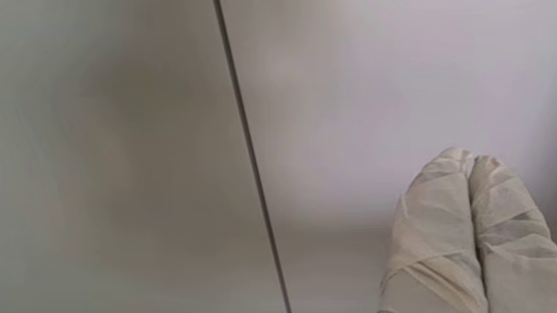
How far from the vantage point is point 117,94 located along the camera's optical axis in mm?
497

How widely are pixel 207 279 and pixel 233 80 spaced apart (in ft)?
0.762

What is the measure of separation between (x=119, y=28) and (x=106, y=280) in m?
0.279

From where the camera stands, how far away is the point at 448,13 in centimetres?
43.0

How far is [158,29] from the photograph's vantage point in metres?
0.457

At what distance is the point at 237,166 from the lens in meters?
0.535

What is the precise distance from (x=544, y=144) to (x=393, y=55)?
0.152 meters

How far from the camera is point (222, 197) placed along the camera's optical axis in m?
0.561

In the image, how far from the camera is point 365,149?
1.689ft

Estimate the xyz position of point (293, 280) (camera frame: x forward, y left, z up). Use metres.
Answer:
(0.632, -0.015, -0.120)

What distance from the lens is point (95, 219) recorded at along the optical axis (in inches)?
23.12

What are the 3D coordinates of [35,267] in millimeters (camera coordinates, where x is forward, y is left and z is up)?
(636, 215, -103)

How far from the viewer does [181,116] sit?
0.505 m

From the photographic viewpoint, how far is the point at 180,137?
52.0cm

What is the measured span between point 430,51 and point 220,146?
0.177m

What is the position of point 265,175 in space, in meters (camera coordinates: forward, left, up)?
(0.541, 0.008, -0.016)

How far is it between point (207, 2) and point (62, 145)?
0.173 meters

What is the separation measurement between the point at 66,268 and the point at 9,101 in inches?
7.40
